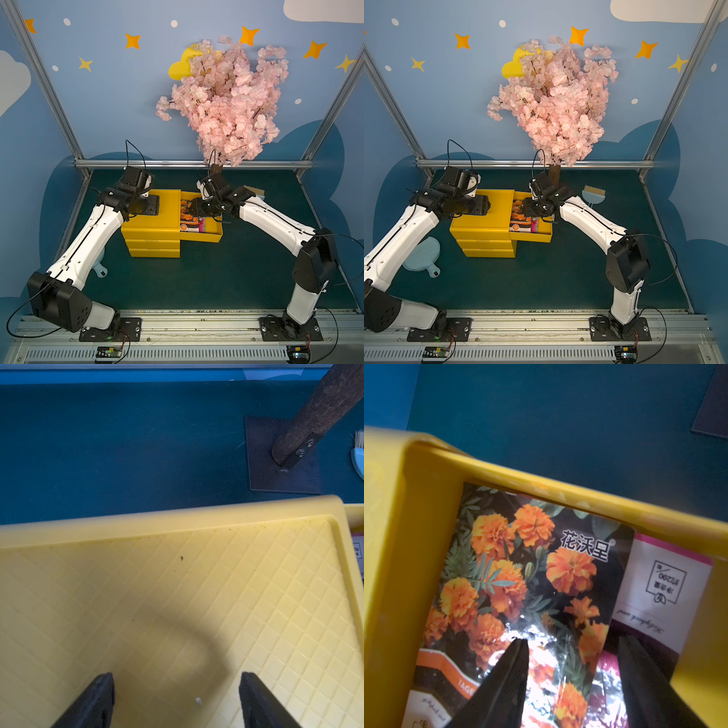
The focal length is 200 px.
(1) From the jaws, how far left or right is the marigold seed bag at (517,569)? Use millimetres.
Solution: left: 31
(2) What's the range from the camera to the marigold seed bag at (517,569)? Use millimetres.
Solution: 105
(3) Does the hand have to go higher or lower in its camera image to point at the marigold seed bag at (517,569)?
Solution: up
